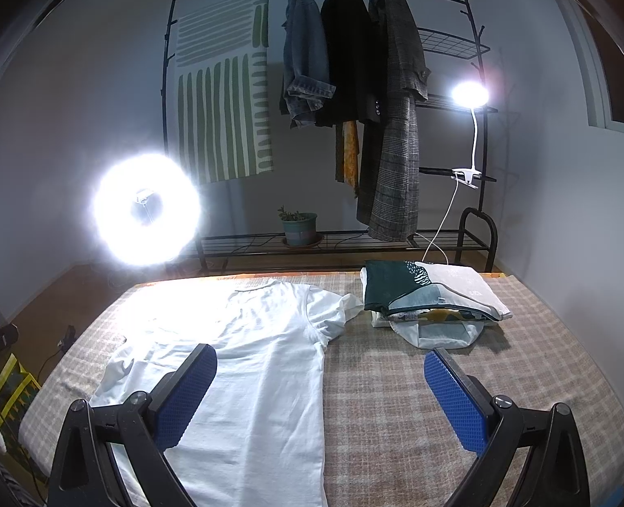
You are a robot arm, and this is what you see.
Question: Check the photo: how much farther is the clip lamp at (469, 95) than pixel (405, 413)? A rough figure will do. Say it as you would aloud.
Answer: Thirty centimetres

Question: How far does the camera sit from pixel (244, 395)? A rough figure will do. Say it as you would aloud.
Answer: Twenty-nine centimetres

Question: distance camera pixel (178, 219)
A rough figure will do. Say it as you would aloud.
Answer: Sixty-four centimetres

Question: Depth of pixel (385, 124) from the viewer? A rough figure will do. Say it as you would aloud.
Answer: Sixty-seven centimetres

